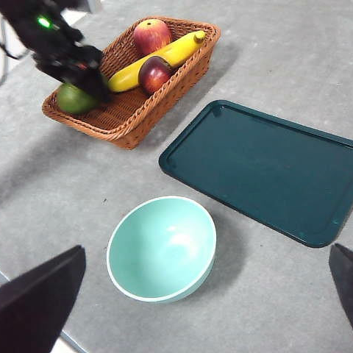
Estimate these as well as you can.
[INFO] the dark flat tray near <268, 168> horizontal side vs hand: Right
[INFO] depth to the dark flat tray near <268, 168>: 44.6 centimetres
